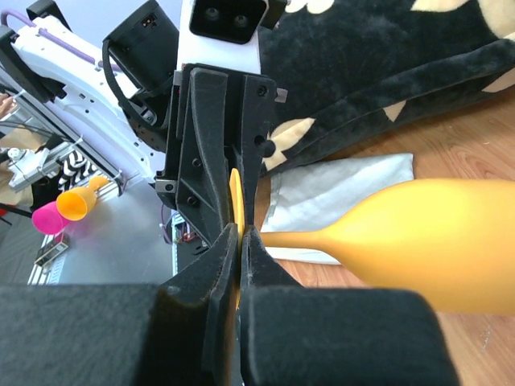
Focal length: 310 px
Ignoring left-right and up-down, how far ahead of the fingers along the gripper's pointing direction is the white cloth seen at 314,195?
26.4 centimetres
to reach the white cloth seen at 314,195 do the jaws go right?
yes
